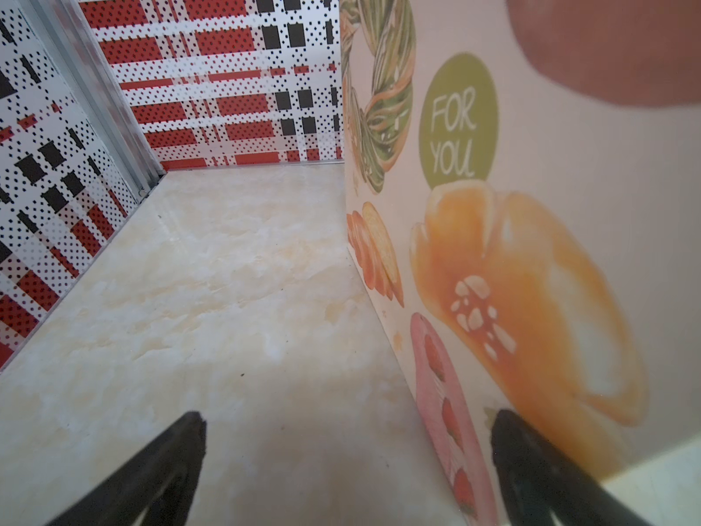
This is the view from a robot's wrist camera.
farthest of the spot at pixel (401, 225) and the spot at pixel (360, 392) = spot at pixel (360, 392)
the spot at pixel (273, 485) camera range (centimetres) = 16.2
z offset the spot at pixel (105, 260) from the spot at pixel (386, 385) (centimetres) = 9.9
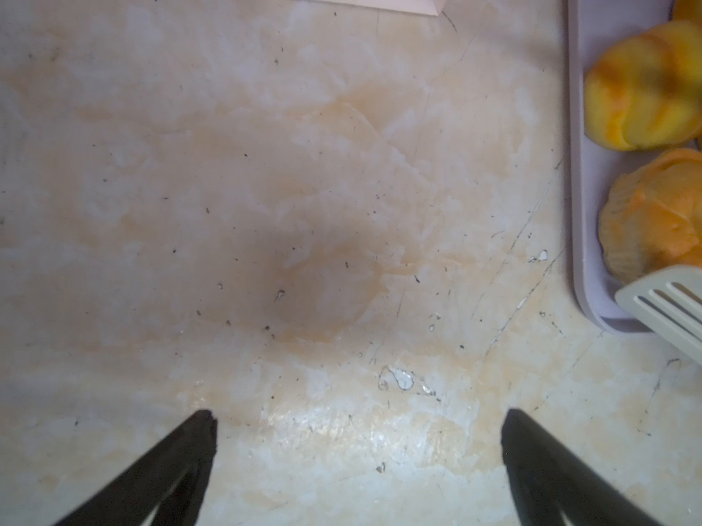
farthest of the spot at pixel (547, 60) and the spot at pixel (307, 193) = spot at pixel (547, 60)
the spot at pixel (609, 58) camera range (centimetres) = 17.5
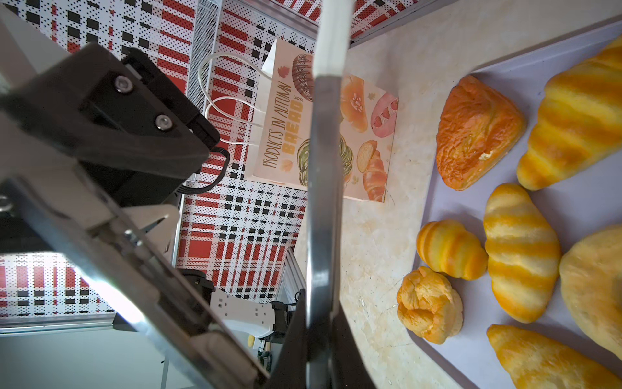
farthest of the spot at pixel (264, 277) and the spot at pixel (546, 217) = spot at pixel (264, 277)
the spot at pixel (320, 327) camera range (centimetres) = 7.0
